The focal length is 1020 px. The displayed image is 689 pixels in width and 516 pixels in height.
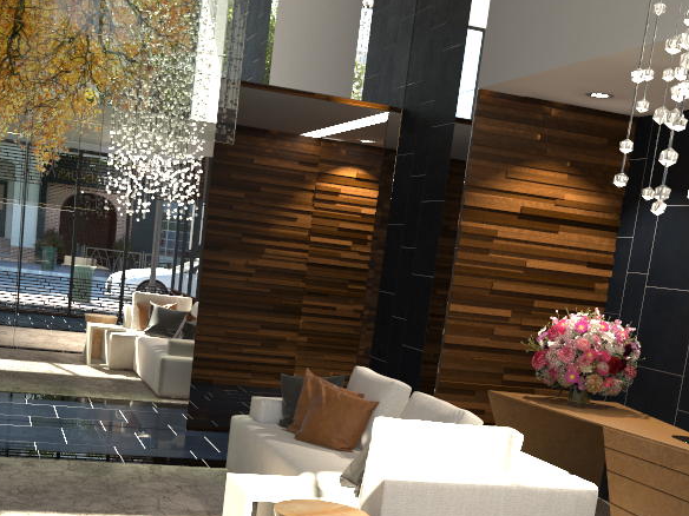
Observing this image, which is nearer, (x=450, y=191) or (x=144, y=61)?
(x=144, y=61)

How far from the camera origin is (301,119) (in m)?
10.2

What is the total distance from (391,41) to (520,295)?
2431 mm

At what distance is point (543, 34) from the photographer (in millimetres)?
6642

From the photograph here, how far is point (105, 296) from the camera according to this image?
7950mm

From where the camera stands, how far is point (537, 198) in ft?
24.9

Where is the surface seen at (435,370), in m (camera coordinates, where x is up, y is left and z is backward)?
(-0.82, -0.67, -7.44)

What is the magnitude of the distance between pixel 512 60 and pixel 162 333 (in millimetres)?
3342

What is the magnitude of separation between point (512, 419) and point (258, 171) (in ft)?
16.6

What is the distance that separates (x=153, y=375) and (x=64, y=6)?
2816 mm

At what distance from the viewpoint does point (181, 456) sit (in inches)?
282

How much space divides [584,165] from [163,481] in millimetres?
3818

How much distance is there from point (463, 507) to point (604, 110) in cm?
427

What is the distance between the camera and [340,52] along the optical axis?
8.51m

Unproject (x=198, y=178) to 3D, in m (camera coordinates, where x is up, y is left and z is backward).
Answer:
(0.61, 1.15, -8.16)

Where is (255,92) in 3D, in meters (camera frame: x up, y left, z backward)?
(1.35, 0.75, -8.80)

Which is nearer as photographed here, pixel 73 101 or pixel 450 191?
pixel 73 101

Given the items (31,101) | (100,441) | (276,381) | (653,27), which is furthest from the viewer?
(276,381)

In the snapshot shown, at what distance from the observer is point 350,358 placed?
1175 cm

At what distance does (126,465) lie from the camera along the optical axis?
6610mm

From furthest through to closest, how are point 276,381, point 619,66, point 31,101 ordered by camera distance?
point 276,381
point 31,101
point 619,66

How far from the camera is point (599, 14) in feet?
19.9

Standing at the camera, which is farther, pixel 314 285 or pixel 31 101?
pixel 314 285
